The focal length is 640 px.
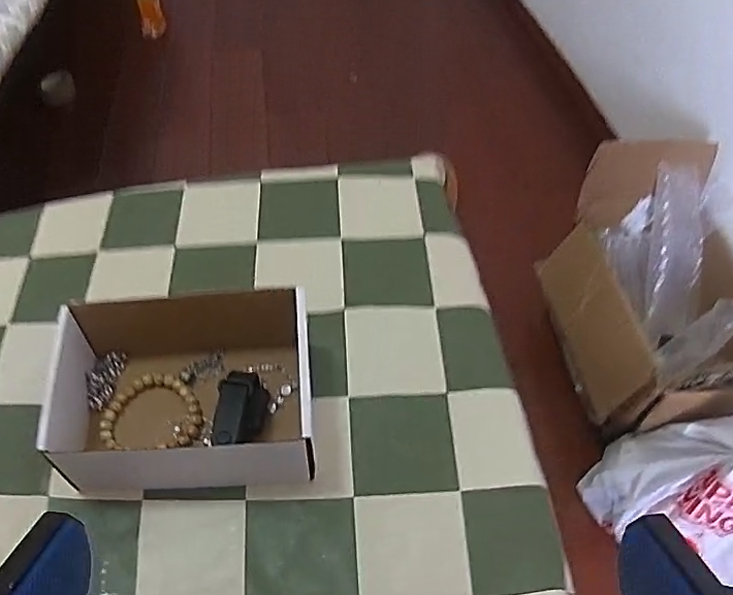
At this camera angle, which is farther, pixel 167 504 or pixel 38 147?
pixel 38 147

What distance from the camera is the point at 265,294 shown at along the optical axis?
442 mm

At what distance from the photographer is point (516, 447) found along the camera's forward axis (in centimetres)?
44.6

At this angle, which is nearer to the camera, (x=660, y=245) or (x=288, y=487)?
(x=288, y=487)

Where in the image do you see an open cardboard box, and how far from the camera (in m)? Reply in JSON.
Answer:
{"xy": [180, 464], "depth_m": 0.381}

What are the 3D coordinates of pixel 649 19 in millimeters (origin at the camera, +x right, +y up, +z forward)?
(534, 533, 1039)

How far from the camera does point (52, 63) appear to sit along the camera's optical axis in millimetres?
1544

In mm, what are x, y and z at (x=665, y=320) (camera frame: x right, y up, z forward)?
(474, -31, 934)

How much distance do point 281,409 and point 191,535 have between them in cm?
11.3

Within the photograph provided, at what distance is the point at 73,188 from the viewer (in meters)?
1.227

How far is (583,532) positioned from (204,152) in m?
1.025

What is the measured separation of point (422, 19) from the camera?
168.0cm

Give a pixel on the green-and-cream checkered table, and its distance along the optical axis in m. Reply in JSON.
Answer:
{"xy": [254, 584], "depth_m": 0.379}

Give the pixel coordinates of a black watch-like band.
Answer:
[234,410]

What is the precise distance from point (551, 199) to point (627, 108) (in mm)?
255

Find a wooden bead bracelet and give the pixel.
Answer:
[139, 410]

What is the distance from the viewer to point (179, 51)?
1.552 meters

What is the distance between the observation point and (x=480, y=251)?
1150 millimetres

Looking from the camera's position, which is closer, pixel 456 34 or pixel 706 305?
pixel 706 305

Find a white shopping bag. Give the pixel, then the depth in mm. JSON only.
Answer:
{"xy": [707, 493], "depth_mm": 655}

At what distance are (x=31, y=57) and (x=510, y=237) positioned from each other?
1.428 metres

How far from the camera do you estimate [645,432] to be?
813mm
